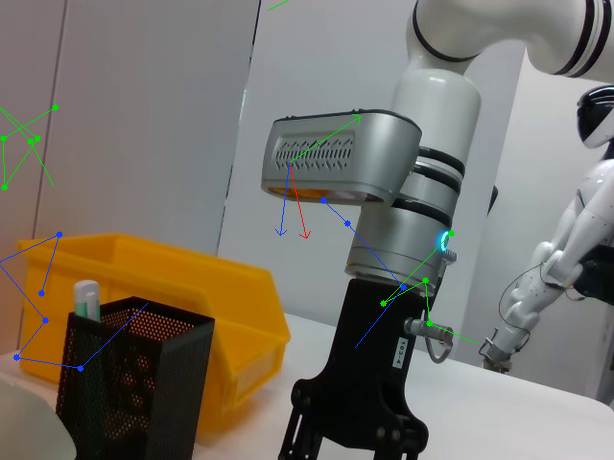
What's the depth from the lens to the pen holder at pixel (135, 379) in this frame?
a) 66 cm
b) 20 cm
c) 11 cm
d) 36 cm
d
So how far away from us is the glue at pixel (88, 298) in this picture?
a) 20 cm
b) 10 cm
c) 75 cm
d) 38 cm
d
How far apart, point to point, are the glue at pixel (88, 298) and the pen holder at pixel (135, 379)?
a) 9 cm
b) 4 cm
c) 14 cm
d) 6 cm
d
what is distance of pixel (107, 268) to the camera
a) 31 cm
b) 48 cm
b
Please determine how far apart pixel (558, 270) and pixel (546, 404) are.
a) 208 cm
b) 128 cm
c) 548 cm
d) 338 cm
b
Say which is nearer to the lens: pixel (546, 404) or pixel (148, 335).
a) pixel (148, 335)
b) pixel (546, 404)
a
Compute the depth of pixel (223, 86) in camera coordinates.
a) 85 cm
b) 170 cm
a
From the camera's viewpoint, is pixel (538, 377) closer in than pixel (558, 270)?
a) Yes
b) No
b
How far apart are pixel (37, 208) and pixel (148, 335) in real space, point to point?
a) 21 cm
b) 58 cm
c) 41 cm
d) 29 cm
a
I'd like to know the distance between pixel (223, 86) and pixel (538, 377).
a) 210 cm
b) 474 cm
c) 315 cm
a
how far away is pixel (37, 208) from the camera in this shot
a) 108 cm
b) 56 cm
b
